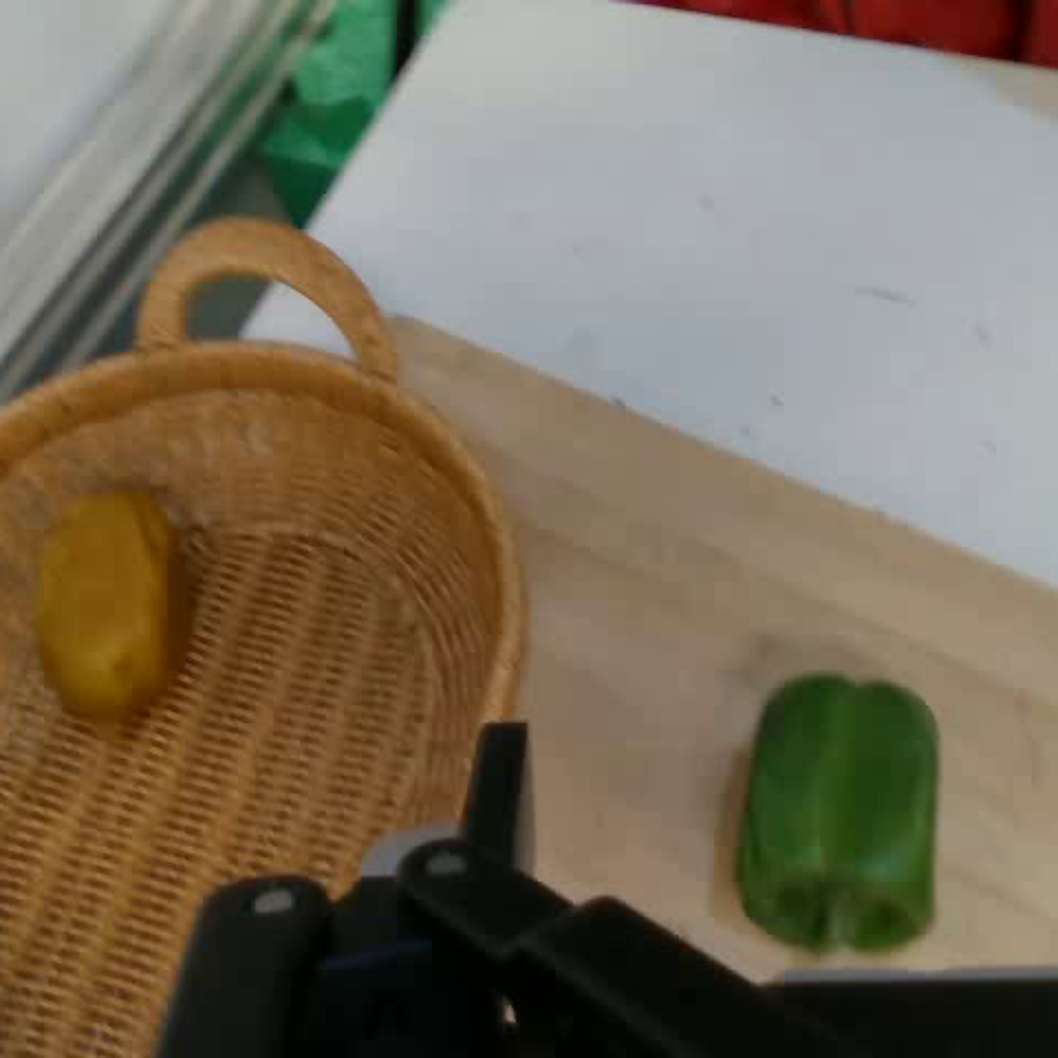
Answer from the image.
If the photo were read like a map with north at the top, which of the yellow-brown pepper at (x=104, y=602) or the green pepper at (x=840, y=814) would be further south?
the green pepper

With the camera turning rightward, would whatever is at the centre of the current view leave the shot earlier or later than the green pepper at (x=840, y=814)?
earlier

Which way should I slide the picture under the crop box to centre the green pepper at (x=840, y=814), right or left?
left

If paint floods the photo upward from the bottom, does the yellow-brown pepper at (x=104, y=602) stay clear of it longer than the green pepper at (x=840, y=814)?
yes

